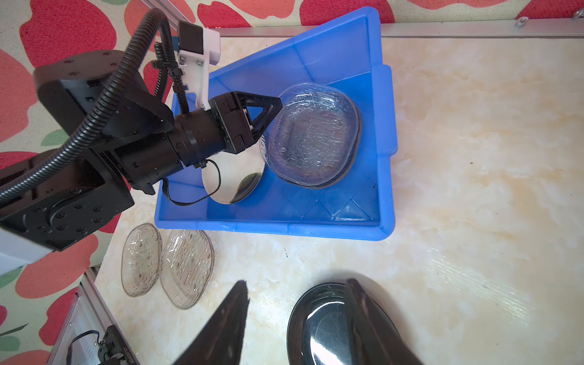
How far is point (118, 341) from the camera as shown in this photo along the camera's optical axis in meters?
0.46

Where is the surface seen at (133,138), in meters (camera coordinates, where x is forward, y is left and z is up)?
(0.194, 0.153, 0.033)

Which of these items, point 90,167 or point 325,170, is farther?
point 325,170

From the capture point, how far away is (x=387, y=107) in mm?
204

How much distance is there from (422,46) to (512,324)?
329 millimetres

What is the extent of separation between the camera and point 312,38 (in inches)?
10.49

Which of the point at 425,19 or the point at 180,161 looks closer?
the point at 180,161

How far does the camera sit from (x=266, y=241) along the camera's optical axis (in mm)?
349

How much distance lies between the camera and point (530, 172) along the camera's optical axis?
220 millimetres

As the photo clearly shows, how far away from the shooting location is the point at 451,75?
0.27 m

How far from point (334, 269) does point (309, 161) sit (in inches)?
6.03

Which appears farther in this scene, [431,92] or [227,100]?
[431,92]

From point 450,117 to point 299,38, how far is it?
0.719 ft

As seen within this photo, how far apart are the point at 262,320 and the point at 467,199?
0.33 metres

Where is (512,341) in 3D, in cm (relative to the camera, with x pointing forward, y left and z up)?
(20.3, -21.6, -15.5)

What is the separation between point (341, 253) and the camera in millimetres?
291

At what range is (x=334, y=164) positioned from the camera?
0.29m

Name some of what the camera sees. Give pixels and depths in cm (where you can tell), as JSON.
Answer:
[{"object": "black plate", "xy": [325, 328], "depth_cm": 27.7}, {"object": "blue plastic bin", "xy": [284, 226], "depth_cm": 23.0}, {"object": "white plate", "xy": [240, 170], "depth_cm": 39.0}, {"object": "clear glass plate", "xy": [312, 139]}]
